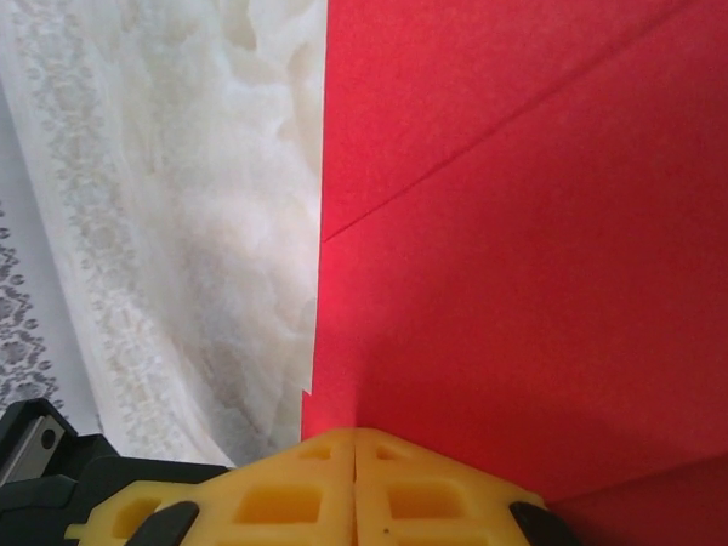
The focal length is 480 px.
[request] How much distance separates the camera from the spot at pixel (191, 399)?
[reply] 20.5 cm
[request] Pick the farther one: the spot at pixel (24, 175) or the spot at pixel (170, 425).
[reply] the spot at pixel (24, 175)
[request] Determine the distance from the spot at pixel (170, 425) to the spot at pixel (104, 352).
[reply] 17.8 cm
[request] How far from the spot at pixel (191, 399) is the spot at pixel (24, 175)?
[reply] 49.4 cm
